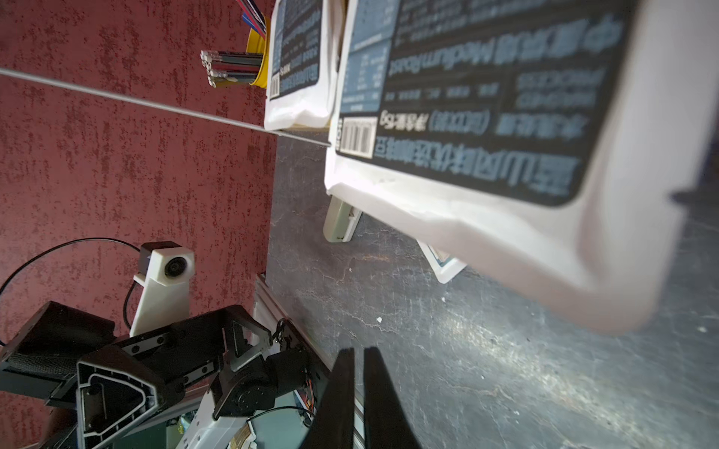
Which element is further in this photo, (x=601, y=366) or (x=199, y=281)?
(x=199, y=281)

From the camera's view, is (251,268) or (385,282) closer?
(385,282)

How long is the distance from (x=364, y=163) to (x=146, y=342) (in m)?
0.29

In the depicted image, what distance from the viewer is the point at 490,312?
0.22m

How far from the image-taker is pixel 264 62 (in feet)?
1.16

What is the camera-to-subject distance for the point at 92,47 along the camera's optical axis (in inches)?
17.51

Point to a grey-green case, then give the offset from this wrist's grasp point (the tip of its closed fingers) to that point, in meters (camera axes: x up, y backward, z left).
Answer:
(340, 217), offset (0.054, -0.243, 0.020)

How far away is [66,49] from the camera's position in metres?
0.43

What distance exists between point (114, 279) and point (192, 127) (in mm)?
339

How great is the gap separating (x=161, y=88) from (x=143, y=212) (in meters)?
0.24

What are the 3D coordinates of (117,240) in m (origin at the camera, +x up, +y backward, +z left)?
(-0.040, -0.515, 0.486)

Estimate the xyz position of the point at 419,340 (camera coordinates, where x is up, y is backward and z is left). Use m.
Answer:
(-0.123, -0.276, -0.071)

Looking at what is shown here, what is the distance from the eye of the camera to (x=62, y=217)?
463mm

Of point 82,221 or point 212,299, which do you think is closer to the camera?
point 82,221

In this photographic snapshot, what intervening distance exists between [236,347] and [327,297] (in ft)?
0.54

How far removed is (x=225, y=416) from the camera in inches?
13.42

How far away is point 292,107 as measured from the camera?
0.438ft

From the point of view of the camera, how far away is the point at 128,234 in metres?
0.52
